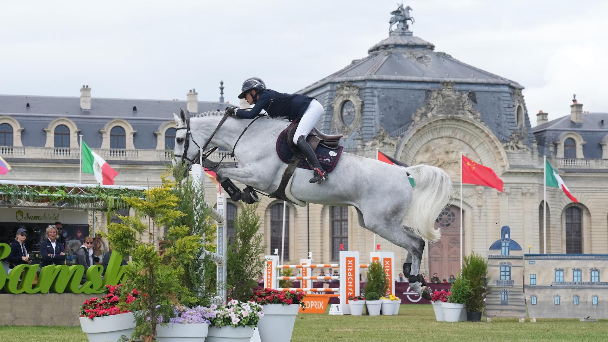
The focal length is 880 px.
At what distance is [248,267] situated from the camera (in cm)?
1431

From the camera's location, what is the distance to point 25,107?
186ft

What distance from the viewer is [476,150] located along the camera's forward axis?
53219 mm

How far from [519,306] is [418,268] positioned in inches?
599

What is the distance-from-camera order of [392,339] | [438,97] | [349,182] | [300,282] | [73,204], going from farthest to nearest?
[438,97]
[300,282]
[73,204]
[392,339]
[349,182]

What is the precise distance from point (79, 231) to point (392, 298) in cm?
1114

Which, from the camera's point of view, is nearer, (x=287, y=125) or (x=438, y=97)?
(x=287, y=125)

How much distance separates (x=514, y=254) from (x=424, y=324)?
378cm

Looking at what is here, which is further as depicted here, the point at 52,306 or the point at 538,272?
the point at 538,272

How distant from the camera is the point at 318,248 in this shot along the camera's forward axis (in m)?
54.5

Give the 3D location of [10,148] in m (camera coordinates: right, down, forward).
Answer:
(-17.93, -1.35, 53.62)

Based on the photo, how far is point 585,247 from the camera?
59000 mm

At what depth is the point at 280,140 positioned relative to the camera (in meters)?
11.1

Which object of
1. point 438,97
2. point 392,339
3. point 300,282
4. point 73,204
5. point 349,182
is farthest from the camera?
point 438,97

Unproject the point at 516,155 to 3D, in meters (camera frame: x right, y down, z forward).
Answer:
(13.03, -0.98, 53.78)

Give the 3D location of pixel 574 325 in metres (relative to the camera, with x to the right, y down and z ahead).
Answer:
(7.14, 4.07, 23.16)

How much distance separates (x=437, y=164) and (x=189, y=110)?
17.3m

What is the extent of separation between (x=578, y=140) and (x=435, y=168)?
5067 centimetres

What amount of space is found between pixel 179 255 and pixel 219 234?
1047 mm

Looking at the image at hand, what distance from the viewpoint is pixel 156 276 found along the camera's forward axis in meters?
11.4

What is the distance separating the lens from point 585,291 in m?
24.7

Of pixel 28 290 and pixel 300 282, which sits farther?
pixel 300 282

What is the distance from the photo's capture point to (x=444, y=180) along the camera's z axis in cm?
1145
